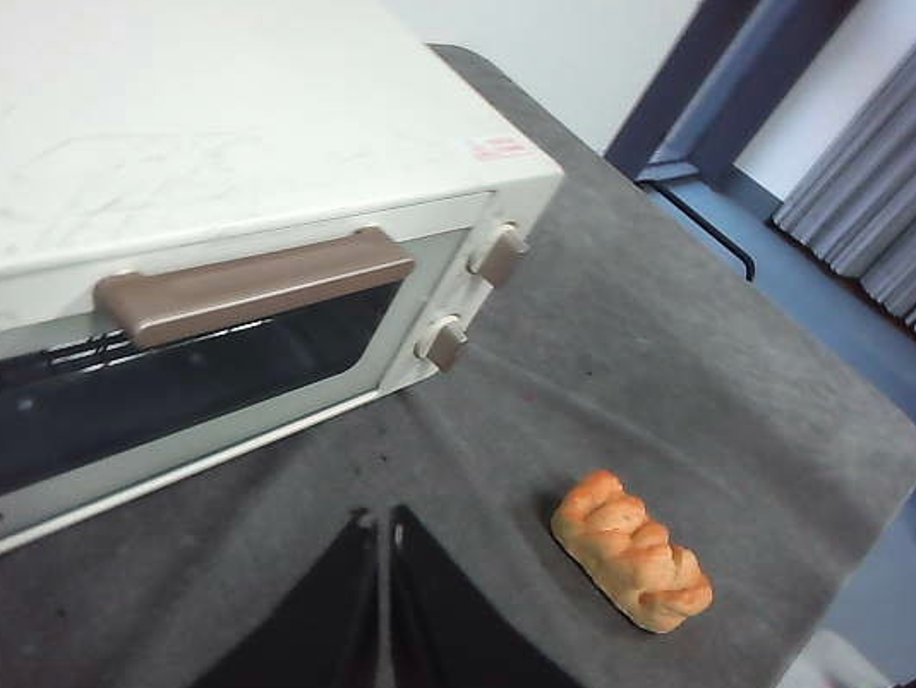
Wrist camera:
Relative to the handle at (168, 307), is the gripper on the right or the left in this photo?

right

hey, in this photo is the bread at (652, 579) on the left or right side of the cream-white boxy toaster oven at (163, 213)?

right

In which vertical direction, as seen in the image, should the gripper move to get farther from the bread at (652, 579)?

up

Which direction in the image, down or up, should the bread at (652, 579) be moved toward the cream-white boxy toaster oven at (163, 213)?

up

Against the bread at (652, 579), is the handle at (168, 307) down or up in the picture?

up

